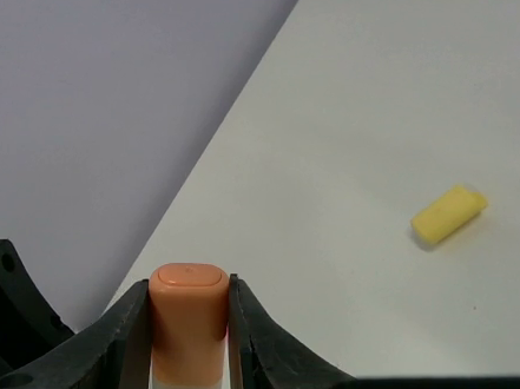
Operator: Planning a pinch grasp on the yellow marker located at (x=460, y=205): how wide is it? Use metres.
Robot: Just about 0.021 metres.
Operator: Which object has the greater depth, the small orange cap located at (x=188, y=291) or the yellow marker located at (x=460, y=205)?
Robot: I'd go with the yellow marker.
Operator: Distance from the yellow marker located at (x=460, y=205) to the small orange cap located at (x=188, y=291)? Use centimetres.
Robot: Around 22.8 centimetres.
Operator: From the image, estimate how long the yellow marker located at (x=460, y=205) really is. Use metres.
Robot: Best guess, 0.044 metres.
